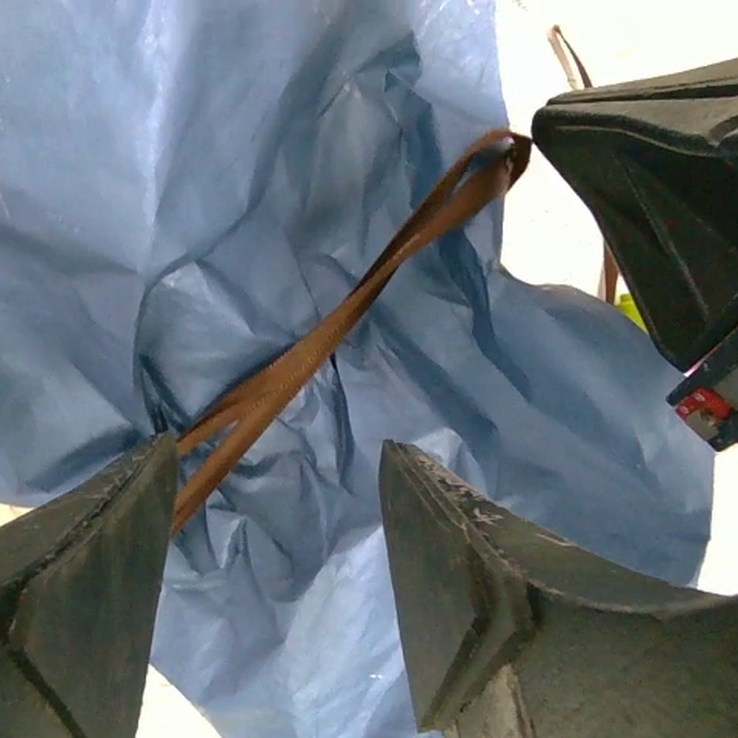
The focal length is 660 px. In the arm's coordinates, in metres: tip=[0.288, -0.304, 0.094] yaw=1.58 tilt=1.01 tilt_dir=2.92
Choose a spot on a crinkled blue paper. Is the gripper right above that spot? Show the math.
Crinkled blue paper: pixel (14, 211)
Spot straight below the gripper: (245, 456)
Offset right in the picture ~ -0.057 m
Offset up in the picture ~ 0.049 m
Picture right, in the arm's axes = (cos(yaw), sin(yaw)) = (cos(1.58), sin(1.58)) = (-0.009, 1.000)
Picture up, in the arm's axes = (-sin(yaw), cos(yaw)) = (-1.000, -0.009)
Move = offset right * picture right + offset up * picture up = -0.057 * (-0.009, 1.000) + 0.049 * (-1.000, -0.009) = (-0.048, -0.057) m
Goal = tip + move = (0.288, -0.304) + (-0.048, -0.057) = (0.240, -0.361) m
Length of the move = sqrt((-0.048)**2 + (-0.057)**2) = 0.075 m
Lined up (within 0.02 m)? 0.075 >= 0.02, so no
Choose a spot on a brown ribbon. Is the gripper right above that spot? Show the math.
Brown ribbon: pixel (486, 169)
Spot straight below the gripper: (245, 456)
Offset right in the picture ~ 0.063 m
Offset up in the picture ~ 0.079 m
Picture right, in the arm's axes = (cos(yaw), sin(yaw)) = (cos(1.58), sin(1.58)) = (-0.009, 1.000)
Picture up, in the arm's axes = (-sin(yaw), cos(yaw)) = (-1.000, -0.009)
Move = offset right * picture right + offset up * picture up = 0.063 * (-0.009, 1.000) + 0.079 * (-1.000, -0.009) = (-0.080, 0.062) m
Goal = tip + move = (0.288, -0.304) + (-0.080, 0.062) = (0.208, -0.242) m
Length of the move = sqrt((-0.080)**2 + 0.062**2) = 0.101 m
Lined up (within 0.02 m)? 0.101 >= 0.02, so no
